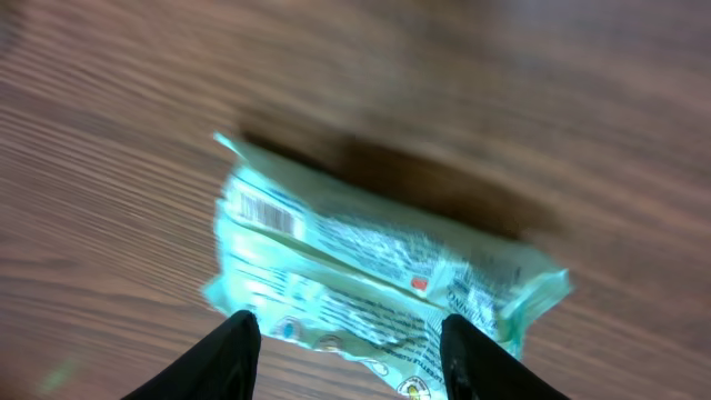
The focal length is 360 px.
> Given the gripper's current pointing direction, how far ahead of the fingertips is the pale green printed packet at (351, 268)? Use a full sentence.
The axial distance from the jaws to the pale green printed packet is 1.3 inches.
